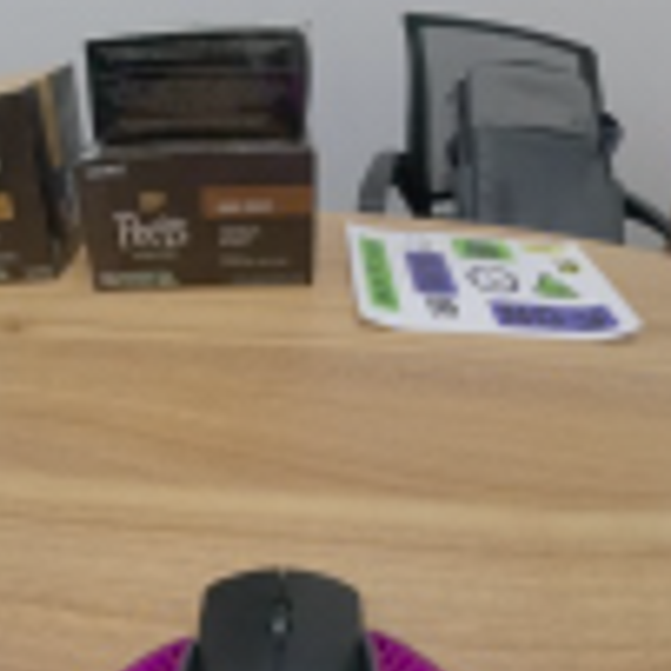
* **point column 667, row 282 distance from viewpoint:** 0.443 m
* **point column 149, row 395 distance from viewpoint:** 0.292 m
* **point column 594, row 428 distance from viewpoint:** 0.291 m
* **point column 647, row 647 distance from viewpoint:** 0.187 m
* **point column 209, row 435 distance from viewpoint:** 0.270 m
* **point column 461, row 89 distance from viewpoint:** 0.977 m
